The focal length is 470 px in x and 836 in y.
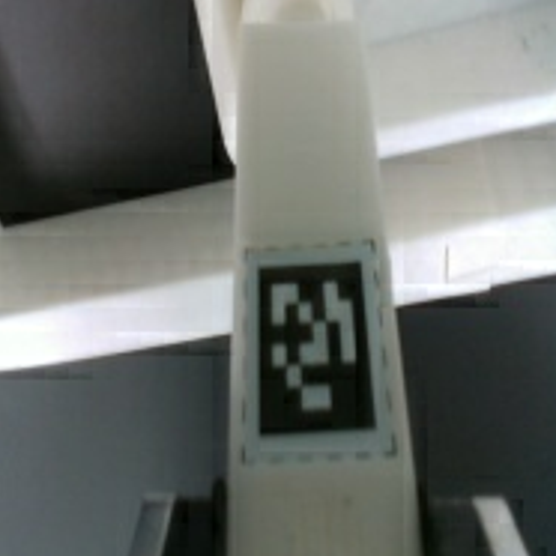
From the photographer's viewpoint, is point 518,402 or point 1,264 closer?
point 1,264

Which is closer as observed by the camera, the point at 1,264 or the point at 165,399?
the point at 1,264

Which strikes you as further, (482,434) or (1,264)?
(482,434)

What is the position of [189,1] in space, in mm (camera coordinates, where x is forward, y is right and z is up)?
(161, -30, 53)

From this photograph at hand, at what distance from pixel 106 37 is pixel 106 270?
0.171ft

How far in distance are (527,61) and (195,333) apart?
13.2 cm

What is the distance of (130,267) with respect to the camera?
0.190 metres

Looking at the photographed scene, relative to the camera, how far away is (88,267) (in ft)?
0.637

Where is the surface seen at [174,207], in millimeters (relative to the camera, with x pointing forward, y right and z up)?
(197, -43, 16)

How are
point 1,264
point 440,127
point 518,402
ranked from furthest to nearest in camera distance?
point 518,402 → point 1,264 → point 440,127

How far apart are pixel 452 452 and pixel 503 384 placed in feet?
0.150

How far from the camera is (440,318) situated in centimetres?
23.0

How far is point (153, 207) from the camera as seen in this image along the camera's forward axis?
200 mm

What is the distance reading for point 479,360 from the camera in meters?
0.243

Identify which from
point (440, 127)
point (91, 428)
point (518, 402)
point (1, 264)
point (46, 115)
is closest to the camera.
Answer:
point (440, 127)

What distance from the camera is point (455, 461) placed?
0.289m

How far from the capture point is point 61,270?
196mm

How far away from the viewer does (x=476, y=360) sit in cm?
24.3

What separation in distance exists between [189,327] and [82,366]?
10.1cm

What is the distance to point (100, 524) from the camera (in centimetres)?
34.6

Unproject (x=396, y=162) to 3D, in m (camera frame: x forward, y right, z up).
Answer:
(0.171, 0.043, 0.024)

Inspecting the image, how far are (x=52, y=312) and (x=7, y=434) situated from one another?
0.138m

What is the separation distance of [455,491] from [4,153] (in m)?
0.274
